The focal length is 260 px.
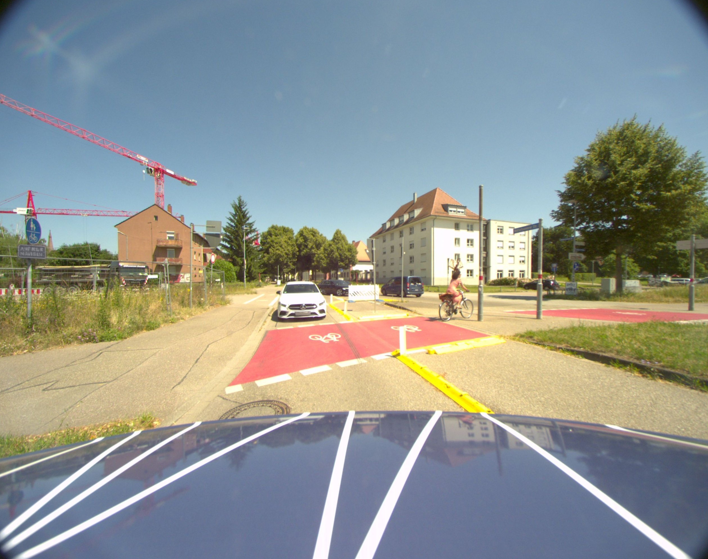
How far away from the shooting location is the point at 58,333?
18.5 feet

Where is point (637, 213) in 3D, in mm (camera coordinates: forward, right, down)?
(16268, 17738, -4123)

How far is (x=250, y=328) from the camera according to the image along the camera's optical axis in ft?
27.5

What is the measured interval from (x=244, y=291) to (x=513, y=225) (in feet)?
159

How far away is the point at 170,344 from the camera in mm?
6411

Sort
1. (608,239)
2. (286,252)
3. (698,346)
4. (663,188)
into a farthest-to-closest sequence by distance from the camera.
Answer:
(286,252) > (608,239) > (663,188) > (698,346)

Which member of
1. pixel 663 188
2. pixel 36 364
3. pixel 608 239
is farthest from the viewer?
pixel 608 239

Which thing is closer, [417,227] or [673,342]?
[673,342]

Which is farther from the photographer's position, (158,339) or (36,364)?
(158,339)

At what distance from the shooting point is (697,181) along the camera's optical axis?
14619 millimetres

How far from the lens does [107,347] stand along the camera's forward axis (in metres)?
5.85

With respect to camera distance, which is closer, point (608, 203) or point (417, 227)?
point (608, 203)

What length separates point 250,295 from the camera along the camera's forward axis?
25814 mm

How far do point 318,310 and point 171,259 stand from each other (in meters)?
40.3

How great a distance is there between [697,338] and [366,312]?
9.62 meters

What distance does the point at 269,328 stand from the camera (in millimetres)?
8723

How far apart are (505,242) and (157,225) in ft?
194

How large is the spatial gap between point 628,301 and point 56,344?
25.6 m

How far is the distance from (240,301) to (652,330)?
2162 cm

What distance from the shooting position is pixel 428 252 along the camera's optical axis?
144 feet

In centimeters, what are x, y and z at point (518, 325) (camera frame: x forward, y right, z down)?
(860, 550, 153)

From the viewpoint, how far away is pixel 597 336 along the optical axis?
6.41 metres

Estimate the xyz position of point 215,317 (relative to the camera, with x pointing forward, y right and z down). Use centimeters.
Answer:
(1015, -550, 152)
